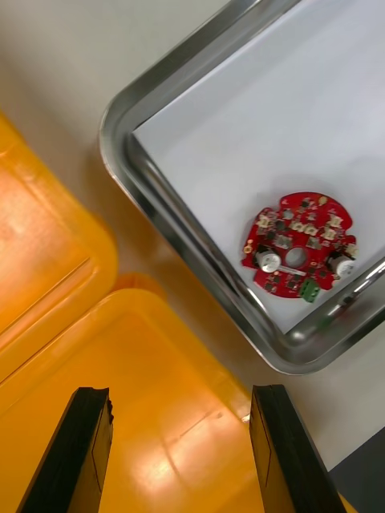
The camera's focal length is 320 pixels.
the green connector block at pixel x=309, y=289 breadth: 0.014 m
